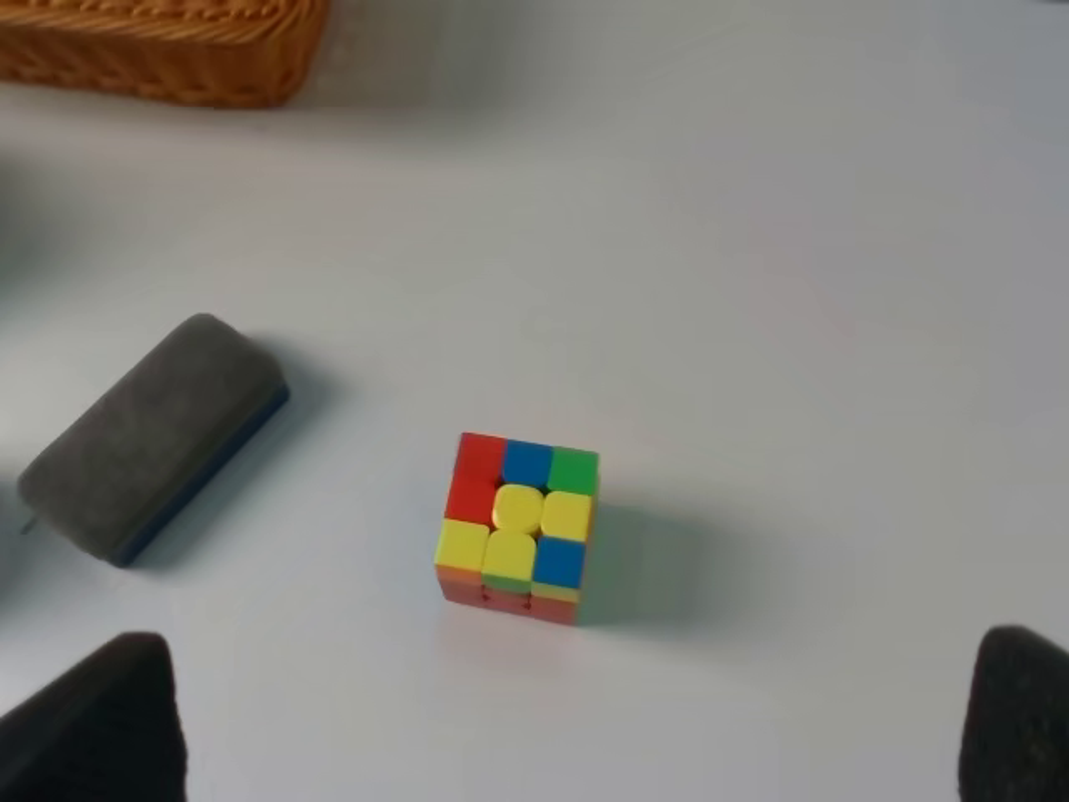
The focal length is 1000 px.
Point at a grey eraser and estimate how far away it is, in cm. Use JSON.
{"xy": [151, 436], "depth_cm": 42.9}
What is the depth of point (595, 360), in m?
0.47
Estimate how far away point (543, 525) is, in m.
0.37
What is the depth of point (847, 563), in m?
0.43
